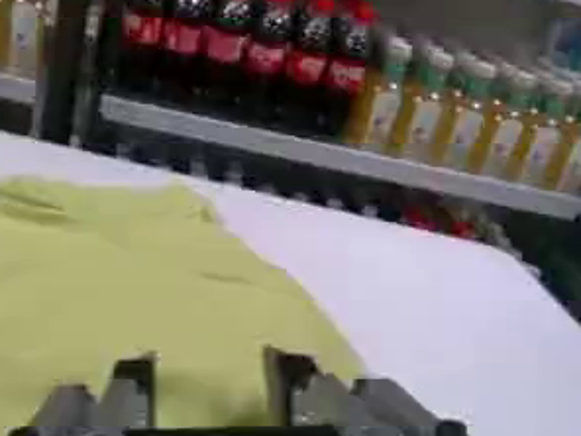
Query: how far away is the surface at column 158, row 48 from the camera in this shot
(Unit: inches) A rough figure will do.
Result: 42 in
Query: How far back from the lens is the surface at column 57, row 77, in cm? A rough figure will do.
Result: 96 cm
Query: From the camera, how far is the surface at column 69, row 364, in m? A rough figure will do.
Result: 0.30 m
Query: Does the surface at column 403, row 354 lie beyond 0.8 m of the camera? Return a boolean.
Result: false
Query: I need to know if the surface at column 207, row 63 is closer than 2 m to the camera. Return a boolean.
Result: true
